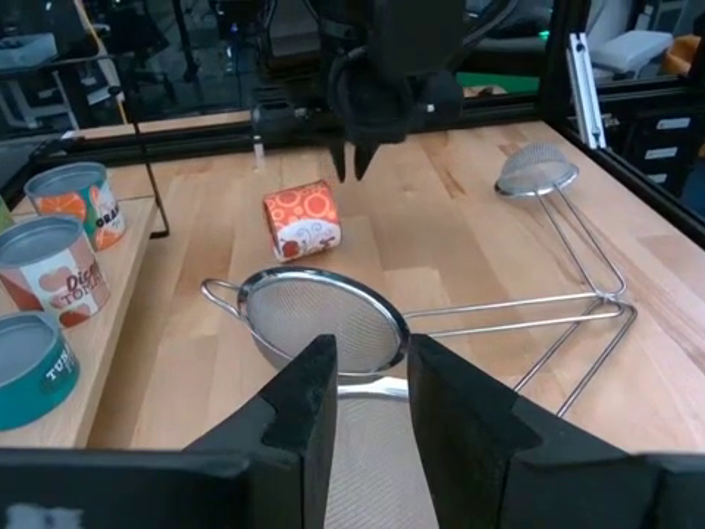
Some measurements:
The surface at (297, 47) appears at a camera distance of 380 mm.
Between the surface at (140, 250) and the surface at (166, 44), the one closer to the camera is the surface at (140, 250).
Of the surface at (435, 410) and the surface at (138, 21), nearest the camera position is the surface at (435, 410).
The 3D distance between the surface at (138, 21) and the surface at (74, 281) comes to 3590 mm.
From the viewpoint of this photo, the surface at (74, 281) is 310 mm away.
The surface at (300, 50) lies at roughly 381 mm from the camera.
